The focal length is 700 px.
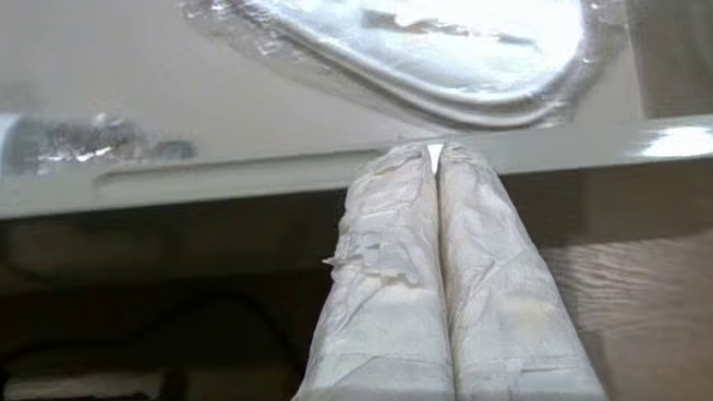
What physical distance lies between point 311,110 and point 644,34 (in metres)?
0.233

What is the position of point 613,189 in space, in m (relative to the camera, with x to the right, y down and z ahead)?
(0.116, -0.005, 0.315)

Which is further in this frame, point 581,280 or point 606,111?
point 581,280

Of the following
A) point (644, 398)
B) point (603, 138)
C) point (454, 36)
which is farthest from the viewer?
point (644, 398)

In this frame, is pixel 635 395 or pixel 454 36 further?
pixel 635 395

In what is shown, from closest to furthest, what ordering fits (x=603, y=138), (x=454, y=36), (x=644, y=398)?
1. (x=603, y=138)
2. (x=454, y=36)
3. (x=644, y=398)

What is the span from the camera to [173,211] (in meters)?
0.296

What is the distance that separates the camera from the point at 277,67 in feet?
1.671

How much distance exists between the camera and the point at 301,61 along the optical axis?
0.507 m

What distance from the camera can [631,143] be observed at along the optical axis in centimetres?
27.7

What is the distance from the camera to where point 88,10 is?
53.4cm

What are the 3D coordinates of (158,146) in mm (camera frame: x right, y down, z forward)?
(-134, -37, 484)

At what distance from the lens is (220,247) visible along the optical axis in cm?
39.5

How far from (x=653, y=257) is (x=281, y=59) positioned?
55.1 cm

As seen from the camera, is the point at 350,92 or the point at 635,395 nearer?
the point at 350,92

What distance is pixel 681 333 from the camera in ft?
2.666

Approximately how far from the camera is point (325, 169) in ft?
0.916

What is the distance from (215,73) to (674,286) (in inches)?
23.77

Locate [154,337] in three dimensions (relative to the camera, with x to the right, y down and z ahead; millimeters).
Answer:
(-244, 166, 860)

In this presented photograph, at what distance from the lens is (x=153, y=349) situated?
0.856 meters

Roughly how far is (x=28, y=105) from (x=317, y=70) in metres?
0.213

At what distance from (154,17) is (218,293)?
0.422 meters
